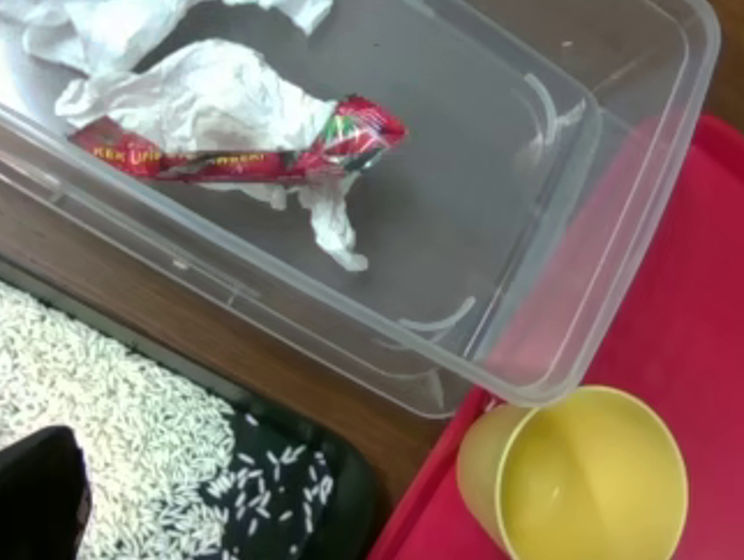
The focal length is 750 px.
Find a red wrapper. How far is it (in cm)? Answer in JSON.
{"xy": [359, 133], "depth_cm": 30.2}
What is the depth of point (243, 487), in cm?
31.3
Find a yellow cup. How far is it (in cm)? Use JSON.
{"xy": [571, 473], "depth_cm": 32.7}
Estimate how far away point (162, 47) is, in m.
0.335
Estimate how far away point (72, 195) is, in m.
0.315
